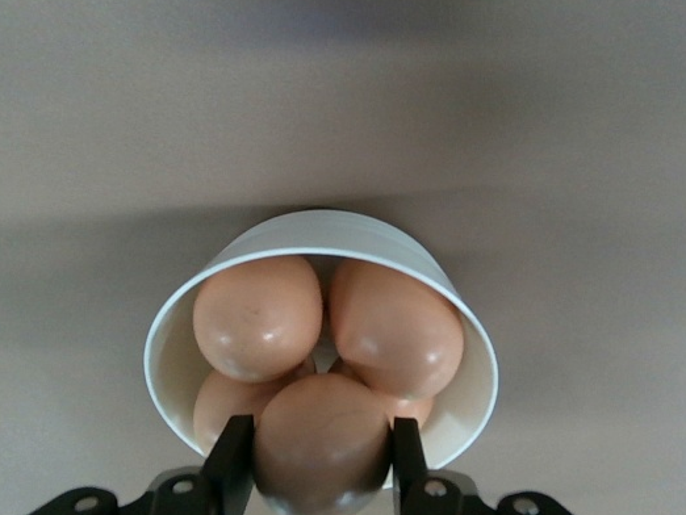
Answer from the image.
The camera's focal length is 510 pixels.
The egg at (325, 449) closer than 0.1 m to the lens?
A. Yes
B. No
B. No
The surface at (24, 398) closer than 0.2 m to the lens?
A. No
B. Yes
A. No
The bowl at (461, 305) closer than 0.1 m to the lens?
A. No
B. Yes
A. No
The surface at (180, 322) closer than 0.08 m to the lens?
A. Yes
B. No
B. No
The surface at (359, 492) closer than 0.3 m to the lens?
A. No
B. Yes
B. Yes
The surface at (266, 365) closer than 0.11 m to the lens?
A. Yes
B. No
B. No
